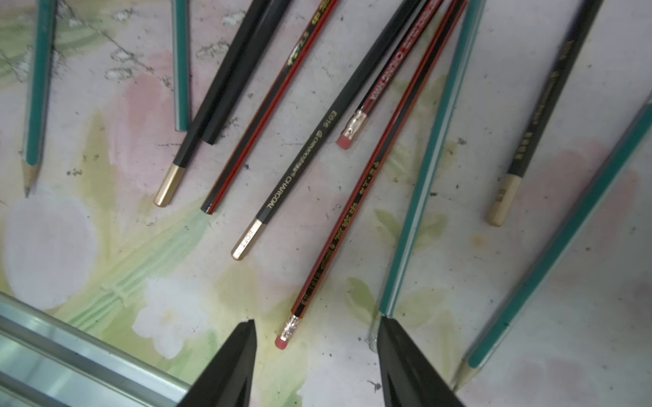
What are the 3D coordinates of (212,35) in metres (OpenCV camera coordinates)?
(-0.062, -0.085, 0.133)

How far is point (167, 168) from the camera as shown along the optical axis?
140 millimetres

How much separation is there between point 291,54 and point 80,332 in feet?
0.632

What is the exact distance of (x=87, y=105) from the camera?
0.137 meters

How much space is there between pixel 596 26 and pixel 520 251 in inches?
4.37

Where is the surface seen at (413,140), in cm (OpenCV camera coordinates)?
(4.6, -3.1, 13.6)

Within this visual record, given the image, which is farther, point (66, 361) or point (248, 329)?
point (66, 361)

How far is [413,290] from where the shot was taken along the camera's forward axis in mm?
143

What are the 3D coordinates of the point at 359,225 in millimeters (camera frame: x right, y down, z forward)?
(18, 11, 141)

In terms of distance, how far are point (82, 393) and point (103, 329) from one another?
3.9cm

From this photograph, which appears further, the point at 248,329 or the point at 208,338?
the point at 208,338

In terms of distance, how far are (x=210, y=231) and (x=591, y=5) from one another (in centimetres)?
21.9

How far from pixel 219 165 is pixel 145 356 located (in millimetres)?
113

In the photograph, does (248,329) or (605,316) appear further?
(605,316)

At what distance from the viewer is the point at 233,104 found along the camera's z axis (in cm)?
13.3

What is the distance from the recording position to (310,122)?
13.6 cm

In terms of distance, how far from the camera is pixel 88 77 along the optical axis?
0.136 m

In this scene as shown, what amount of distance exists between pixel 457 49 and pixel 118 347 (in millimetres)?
244

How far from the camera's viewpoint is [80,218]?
0.143 metres

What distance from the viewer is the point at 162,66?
0.441 ft

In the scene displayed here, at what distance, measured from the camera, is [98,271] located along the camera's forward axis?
14.6 centimetres
